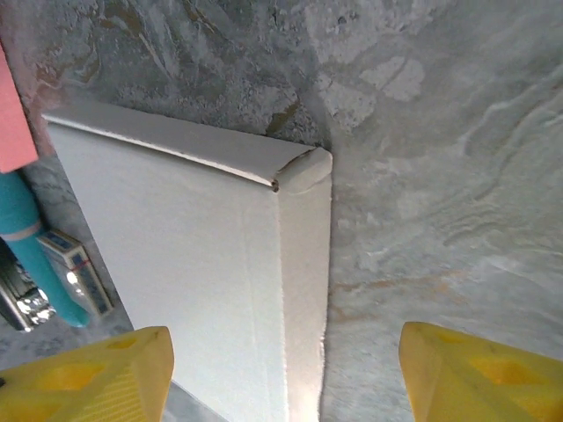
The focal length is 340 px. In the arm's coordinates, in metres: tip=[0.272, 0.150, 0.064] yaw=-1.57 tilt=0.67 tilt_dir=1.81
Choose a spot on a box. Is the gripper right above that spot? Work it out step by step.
Box: pixel (176, 281)
Spot straight below the gripper: (368, 245)
Error right in the image ~ -0.077 m
Error up in the image ~ -0.035 m
Image right, in the arm's axes = (cos(yaw), sin(yaw)) = (cos(-1.57), sin(-1.57)) = (0.001, -1.000)
Image up, in the arm's axes = (-sin(yaw), cos(yaw)) = (1.000, 0.001)
Move = error right * image right + error up * image up = -0.077 * (0.001, -1.000) + (-0.035) * (1.000, 0.001) = (-0.035, 0.077) m
Target = tip + move = (0.272, 0.150) + (-0.035, 0.077) = (0.237, 0.227) m
Length of the move = sqrt((-0.035)**2 + 0.077**2) = 0.085 m
Lined up (within 0.02 m)? 0.085 >= 0.02, so no
